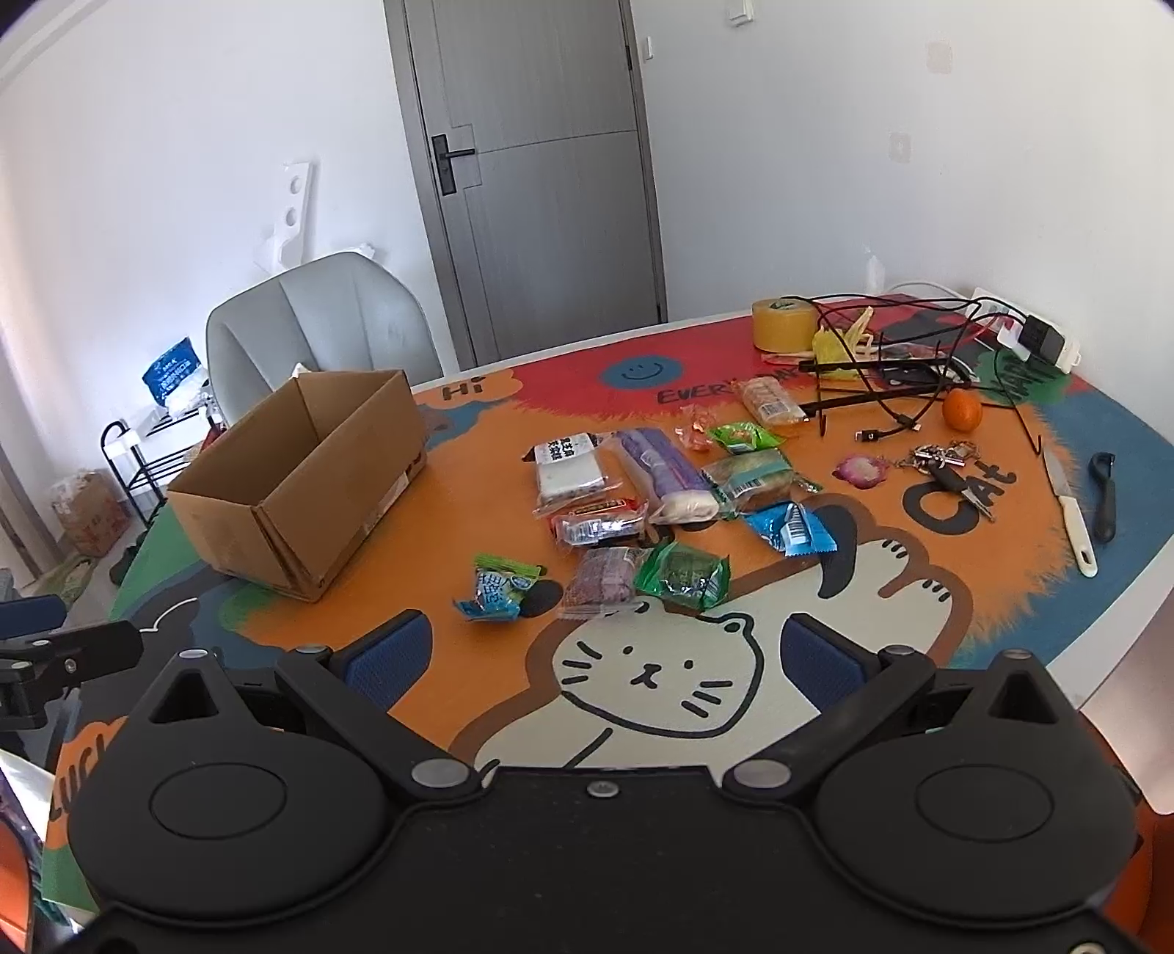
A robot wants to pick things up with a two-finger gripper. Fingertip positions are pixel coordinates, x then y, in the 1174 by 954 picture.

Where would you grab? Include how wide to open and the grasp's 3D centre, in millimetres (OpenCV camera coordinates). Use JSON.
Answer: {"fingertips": [[733, 516], [826, 575]], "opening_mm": 86, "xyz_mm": [120, 41, 366]}

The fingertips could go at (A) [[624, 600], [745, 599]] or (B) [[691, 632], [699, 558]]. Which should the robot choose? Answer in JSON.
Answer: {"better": "B", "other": "blocked"}

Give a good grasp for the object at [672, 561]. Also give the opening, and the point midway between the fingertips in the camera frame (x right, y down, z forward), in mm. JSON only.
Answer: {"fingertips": [[717, 642], [729, 550]], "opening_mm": 79, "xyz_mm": [76, 68, 338]}

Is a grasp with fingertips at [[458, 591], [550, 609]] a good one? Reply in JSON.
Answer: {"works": true}

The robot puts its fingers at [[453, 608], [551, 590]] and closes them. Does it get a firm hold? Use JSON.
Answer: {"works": true}

